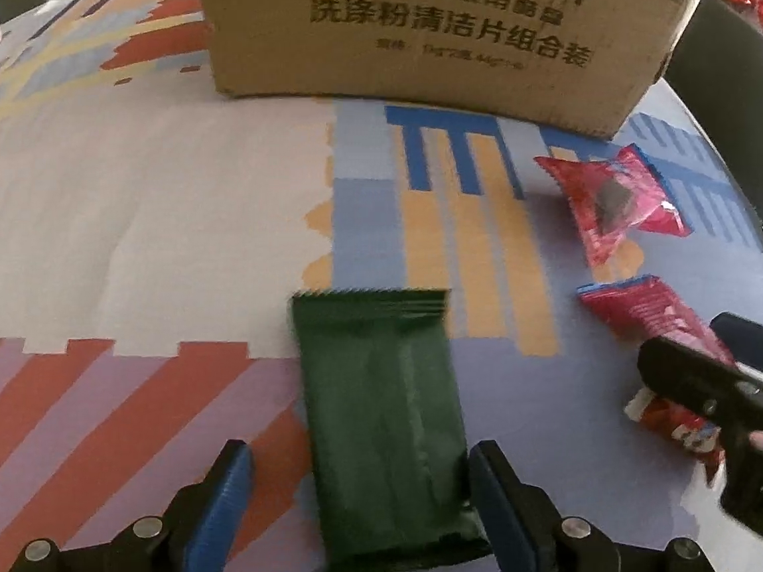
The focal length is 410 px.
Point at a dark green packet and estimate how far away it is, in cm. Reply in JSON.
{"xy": [377, 364], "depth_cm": 12.7}
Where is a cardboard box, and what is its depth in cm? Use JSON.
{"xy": [550, 26], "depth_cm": 12.7}
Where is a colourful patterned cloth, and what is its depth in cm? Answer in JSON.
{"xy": [67, 275], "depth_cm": 14.1}
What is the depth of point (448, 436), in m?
0.122
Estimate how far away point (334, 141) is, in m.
0.172
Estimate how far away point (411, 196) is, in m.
0.162
